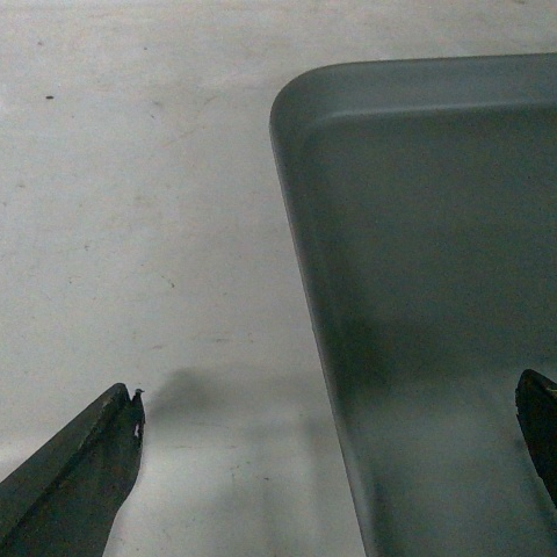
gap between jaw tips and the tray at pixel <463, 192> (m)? 0.091 m
